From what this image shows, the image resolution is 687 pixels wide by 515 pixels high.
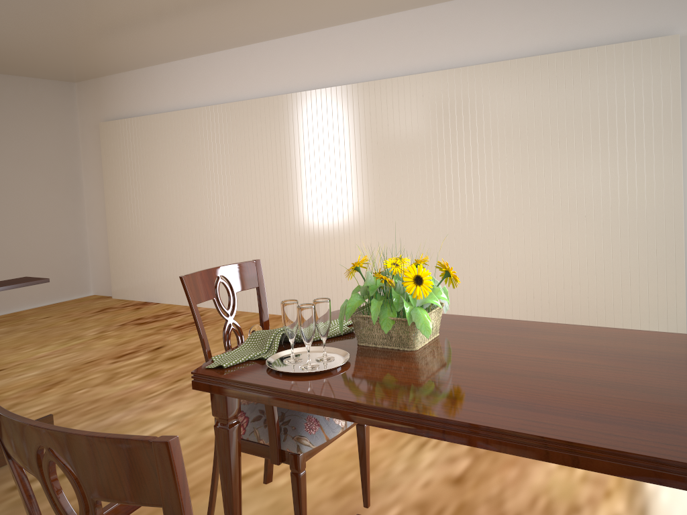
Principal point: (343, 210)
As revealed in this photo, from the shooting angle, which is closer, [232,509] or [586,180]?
[232,509]

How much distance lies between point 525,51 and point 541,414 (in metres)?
3.48

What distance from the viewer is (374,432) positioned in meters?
2.79

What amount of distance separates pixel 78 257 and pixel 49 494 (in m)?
6.65

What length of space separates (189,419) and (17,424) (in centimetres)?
256

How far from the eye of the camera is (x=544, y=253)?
4.05m

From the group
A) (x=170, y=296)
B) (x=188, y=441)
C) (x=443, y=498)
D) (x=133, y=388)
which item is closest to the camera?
(x=443, y=498)

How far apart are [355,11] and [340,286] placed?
220 cm

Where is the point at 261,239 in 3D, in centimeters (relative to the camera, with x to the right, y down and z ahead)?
(-75, 26, 539)

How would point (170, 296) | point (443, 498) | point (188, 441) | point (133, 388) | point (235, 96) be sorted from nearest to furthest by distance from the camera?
point (443, 498) < point (188, 441) < point (133, 388) < point (235, 96) < point (170, 296)

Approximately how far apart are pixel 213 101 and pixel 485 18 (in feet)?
8.85

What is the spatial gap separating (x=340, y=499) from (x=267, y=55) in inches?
157

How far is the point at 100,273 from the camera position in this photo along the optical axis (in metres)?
6.80

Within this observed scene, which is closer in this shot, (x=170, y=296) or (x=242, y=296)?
(x=242, y=296)

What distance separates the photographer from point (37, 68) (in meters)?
5.88

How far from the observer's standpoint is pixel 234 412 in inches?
55.0

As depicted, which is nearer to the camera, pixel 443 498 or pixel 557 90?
pixel 443 498

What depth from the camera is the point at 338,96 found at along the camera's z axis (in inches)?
190

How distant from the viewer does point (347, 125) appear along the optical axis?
4.81 meters

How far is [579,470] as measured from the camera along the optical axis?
234 cm

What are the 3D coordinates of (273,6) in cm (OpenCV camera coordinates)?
(-50, -146, 424)

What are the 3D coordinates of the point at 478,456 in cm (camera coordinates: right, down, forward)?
(57, 104, 250)

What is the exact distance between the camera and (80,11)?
4.11m
